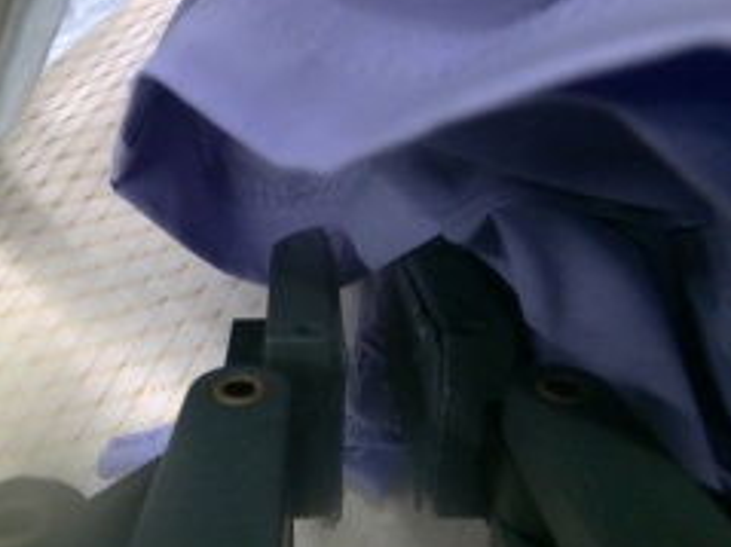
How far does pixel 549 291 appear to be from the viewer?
0.09 metres

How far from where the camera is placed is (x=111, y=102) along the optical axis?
0.15 meters

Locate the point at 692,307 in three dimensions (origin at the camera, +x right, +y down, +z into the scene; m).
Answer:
(0.042, 0.004, 0.091)

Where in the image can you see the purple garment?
(573, 74)

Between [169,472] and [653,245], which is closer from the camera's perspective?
[169,472]

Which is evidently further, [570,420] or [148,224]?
[148,224]

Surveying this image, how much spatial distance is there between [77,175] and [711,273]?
0.413ft

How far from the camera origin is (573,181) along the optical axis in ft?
0.28

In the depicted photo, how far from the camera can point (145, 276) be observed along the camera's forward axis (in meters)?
0.13

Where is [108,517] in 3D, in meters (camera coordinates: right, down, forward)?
(-0.023, 0.022, 0.058)

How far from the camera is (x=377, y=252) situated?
0.10m

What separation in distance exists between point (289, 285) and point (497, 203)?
3.0cm

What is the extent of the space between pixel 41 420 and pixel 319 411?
2.90 inches

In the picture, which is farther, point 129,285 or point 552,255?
point 129,285

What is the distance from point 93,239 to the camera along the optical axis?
13.9cm

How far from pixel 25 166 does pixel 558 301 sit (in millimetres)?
125

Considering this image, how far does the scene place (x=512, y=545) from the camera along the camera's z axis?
0.07 m

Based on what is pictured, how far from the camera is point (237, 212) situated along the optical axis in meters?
0.11
